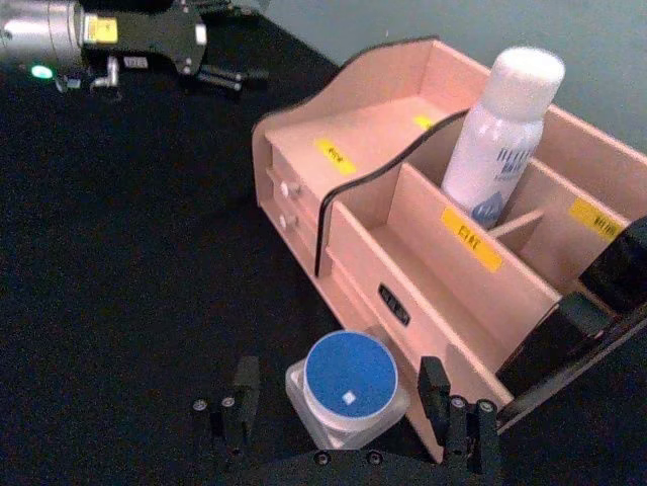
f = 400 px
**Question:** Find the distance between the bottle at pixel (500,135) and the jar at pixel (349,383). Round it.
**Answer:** 16 centimeters.

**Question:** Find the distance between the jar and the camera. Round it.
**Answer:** 22 centimeters.

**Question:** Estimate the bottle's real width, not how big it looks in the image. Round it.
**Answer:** 4 centimeters.

